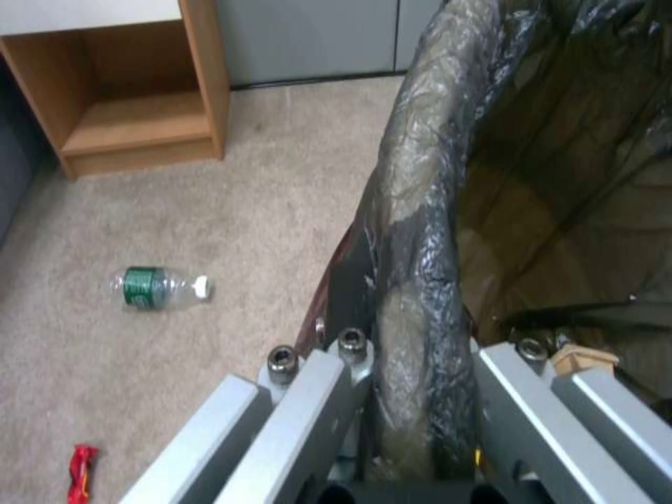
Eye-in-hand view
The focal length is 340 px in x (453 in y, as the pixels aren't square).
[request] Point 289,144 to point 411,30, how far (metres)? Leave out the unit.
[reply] 0.489
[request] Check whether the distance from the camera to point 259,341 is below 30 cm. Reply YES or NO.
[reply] NO
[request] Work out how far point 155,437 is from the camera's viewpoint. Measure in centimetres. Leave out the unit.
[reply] 50.8
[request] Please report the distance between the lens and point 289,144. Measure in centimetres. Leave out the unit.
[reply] 93.4
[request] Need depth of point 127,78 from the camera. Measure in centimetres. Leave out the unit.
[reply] 103.0
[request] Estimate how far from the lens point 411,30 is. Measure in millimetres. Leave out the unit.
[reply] 1066
